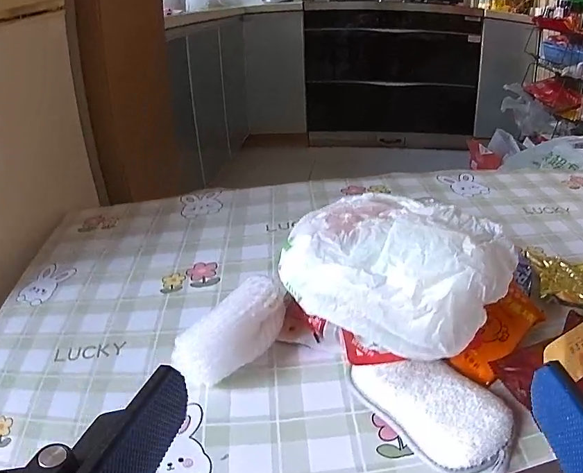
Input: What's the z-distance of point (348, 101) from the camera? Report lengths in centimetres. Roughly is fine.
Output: 217 centimetres
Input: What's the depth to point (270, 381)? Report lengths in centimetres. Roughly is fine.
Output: 39 centimetres
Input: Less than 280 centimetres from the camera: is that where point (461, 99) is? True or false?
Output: true
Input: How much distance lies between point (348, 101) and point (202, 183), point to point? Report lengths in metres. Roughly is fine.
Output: 0.96 metres
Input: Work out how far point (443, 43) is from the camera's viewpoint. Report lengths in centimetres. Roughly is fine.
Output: 191 centimetres
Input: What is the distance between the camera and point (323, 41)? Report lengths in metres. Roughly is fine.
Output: 2.01 metres
